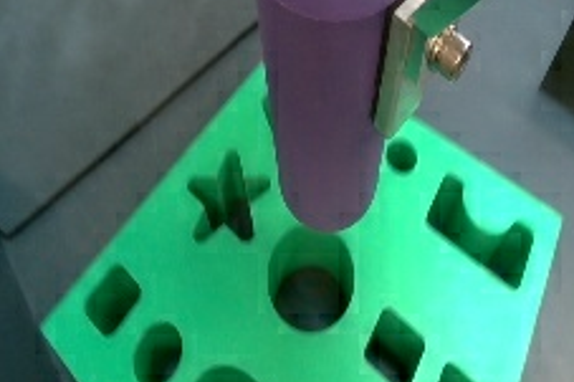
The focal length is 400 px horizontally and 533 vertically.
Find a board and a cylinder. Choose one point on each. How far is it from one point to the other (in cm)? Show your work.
Board: pixel (413, 264), depth ≈ 24.2 cm
Cylinder: pixel (332, 49), depth ≈ 11.3 cm
Offset in the image plane ≈ 9.6 cm
Depth offset = 24.2 − 11.3 = 12.9 cm
Distance = √(offset in the image plane² + depth offset²) = √(9.6² + 12.9²) = 16.1 cm
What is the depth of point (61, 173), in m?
0.315
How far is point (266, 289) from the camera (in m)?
0.234
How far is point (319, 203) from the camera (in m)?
0.172
